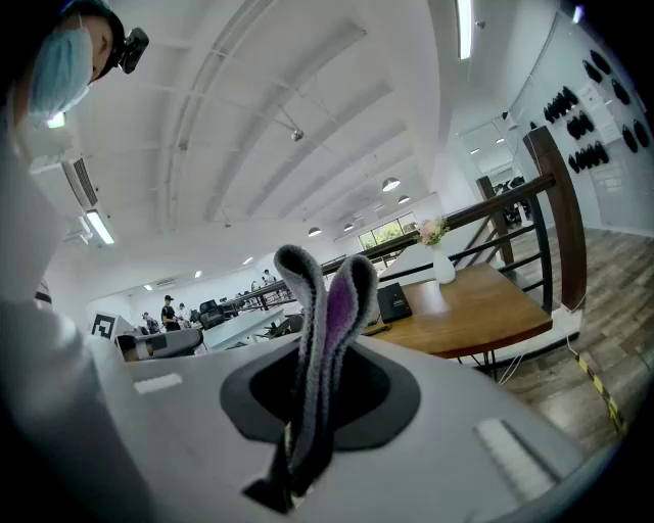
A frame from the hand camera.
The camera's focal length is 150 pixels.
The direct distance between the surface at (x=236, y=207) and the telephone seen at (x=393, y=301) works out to 5.98 metres.
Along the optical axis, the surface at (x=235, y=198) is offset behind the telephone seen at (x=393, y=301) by 3.81 metres.
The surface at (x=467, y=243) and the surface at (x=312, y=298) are 3.07 metres apart.
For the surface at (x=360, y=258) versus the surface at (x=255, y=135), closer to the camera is the surface at (x=360, y=258).
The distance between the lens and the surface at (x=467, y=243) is 2.03 metres.
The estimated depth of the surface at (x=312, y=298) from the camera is 0.09 metres.
